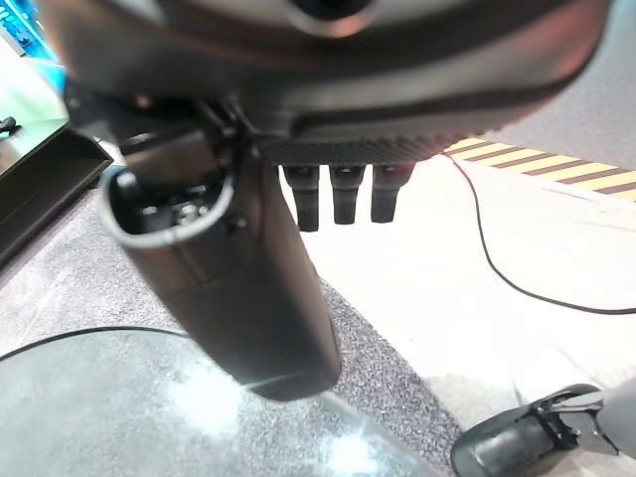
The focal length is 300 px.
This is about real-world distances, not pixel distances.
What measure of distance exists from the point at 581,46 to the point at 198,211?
0.299 ft

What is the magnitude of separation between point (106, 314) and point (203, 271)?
0.853 m

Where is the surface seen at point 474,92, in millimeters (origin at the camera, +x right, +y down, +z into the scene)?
(33, -33, 64)

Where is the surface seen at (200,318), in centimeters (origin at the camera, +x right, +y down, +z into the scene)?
(-3.5, 2.1, 9.0)

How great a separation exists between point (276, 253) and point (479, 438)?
46.9 centimetres

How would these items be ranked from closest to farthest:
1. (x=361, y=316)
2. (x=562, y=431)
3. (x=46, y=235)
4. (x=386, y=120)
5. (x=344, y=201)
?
(x=386, y=120) < (x=344, y=201) < (x=562, y=431) < (x=361, y=316) < (x=46, y=235)

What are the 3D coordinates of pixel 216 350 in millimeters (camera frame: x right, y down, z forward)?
(-35, 36, 105)

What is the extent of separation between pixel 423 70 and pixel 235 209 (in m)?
0.047

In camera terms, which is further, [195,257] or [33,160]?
[33,160]

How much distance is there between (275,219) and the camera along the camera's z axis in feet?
0.272

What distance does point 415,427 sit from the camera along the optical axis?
0.441 metres

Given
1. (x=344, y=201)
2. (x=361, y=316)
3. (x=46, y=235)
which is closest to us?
(x=344, y=201)

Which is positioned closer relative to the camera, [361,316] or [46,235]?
[361,316]

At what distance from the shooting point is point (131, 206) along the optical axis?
0.228ft

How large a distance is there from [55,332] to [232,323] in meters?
0.944

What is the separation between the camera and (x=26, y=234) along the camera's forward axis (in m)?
1.039

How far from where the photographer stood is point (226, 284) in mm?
84

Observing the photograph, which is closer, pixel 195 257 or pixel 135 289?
pixel 195 257

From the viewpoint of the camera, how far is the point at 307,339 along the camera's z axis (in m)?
0.116

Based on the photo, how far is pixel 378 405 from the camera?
465mm

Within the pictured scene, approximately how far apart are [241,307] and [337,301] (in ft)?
1.741

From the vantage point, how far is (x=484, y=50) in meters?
0.062

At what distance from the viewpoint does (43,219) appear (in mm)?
1070
